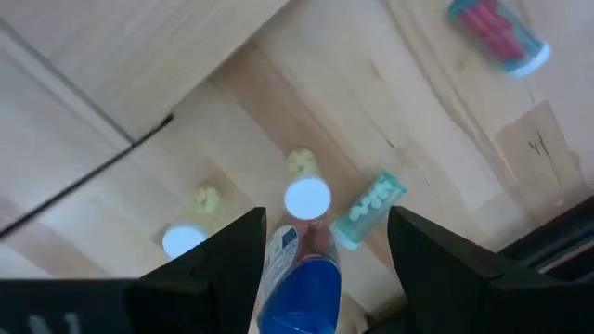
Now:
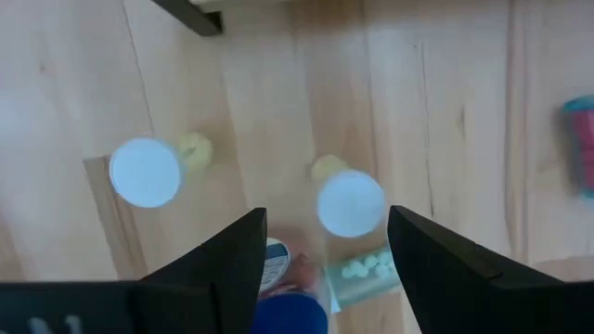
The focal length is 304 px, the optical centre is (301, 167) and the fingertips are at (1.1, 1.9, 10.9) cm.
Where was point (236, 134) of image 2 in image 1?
[225, 173]
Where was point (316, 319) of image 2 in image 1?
[333, 277]
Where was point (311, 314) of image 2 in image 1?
[329, 274]
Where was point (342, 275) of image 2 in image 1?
[350, 219]
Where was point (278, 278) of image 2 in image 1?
[294, 257]
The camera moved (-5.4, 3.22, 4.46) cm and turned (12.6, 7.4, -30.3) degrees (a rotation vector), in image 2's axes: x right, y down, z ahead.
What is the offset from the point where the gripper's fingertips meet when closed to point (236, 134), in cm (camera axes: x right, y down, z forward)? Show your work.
Match in image 1: (225, 173)
Lens distortion: small
Corrected for the turn = (225, 173) rotated by (-12.6, -7.4, 30.3) degrees = (172, 187)
Shift in x = 172 − 236 = -64 px
Pixels from centre = 172 − 301 = -129 px
Depth = (focal length × move right − pixels from centre × move ahead) ÷ shift = (304 × (-5.4) − (-129) × 4.46) ÷ (-64) = (-1641.6 − (-575.34)) ÷ (-64) = -1066.26 ÷ (-64) = 16.7 cm
Right of the camera = (x − centre x) × depth ÷ focal length = (236 − 301) × 16.7 ÷ 304 = -3.6 cm
Down from the camera = (y − centre y) × depth ÷ focal length = (134 − 167) × 16.7 ÷ 304 = -1.8 cm
Offset = (right, down, depth) − fingertips = (-3.6, -1.8, 16.7) − (1.1, 1.9, 10.9) = (-4.7, -3.7, 5.8) cm
Would the fingertips close on that exact spot? no
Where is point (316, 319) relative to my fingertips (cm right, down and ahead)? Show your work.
Match in image 1: (333, 277)
Lens distortion: small
Corrected for the turn = (333, 277) rotated by (-12.6, -7.4, 30.3) degrees = (211, 349)
Shift in x = 211 − 316 = -105 px
Pixels from centre = 211 − 301 = -90 px
Depth = (focal length × move right − pixels from centre × move ahead) ÷ shift = (304 × (-5.4) − (-90) × 4.46) ÷ (-105) = (-1641.6 − (-401.4)) ÷ (-105) = -1240.2 ÷ (-105) = 11.8 cm
Right of the camera = (x − centre x) × depth ÷ focal length = (316 − 301) × 11.8 ÷ 304 = 0.6 cm
Down from the camera = (y − centre y) × depth ÷ focal length = (319 − 167) × 11.8 ÷ 304 = 5.9 cm
Offset = (right, down, depth) − fingertips = (0.6, 5.9, 11.8) − (1.1, 1.9, 10.9) = (-0.5, 4.0, 0.9) cm
Would the fingertips close on that exact spot? no
